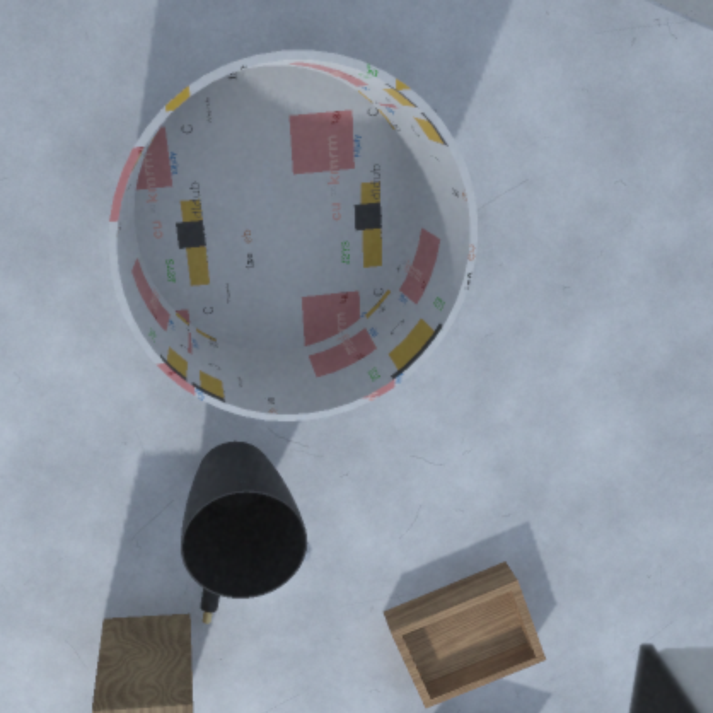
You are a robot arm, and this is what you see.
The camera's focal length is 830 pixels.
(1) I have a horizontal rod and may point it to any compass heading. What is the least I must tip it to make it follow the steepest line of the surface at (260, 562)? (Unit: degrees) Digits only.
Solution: 84
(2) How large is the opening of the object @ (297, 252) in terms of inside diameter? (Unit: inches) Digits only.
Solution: 5.8
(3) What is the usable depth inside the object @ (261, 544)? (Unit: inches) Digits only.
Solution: 2.9
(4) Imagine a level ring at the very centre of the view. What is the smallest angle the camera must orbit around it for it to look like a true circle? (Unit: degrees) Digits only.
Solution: 23
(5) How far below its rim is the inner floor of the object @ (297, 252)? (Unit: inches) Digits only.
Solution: 3.0
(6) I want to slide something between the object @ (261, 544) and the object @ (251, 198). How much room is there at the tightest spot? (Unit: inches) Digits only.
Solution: 1.6
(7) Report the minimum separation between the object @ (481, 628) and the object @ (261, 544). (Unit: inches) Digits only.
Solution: 4.5
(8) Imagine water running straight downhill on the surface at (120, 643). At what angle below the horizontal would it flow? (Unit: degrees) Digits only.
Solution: 90
